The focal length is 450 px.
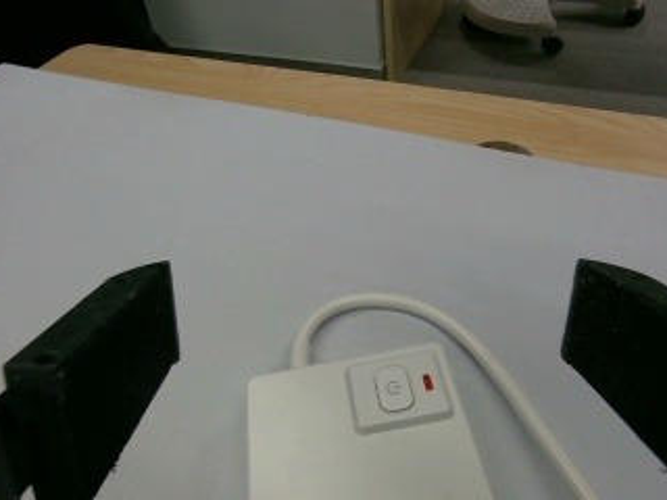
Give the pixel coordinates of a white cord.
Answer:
(378, 301)

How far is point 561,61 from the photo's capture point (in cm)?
152.1

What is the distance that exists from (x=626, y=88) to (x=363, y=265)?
150.6 cm

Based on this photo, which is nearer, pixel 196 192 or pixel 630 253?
pixel 630 253

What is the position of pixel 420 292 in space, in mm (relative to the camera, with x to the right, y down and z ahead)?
(46, 23, 241)

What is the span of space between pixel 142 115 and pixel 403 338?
0.317 meters

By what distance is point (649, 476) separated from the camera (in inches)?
6.79

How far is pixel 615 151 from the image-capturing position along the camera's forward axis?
12.70 inches

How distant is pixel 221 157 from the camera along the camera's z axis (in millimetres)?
346

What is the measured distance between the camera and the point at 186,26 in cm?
168.6

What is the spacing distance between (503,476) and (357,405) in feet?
0.212

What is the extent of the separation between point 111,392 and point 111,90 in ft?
1.485

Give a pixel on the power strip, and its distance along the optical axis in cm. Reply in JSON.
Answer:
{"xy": [359, 438], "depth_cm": 17.2}

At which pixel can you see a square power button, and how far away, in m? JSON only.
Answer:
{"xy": [390, 394], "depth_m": 0.179}

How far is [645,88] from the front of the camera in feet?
4.475

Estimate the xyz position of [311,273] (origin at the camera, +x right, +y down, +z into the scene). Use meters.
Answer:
(-0.012, 0.014, 0.259)

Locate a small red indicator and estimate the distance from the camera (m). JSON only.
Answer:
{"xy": [428, 380], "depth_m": 0.181}

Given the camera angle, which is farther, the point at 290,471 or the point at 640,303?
the point at 290,471

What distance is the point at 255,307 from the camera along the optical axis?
24.8 cm

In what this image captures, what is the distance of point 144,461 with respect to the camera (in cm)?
19.9
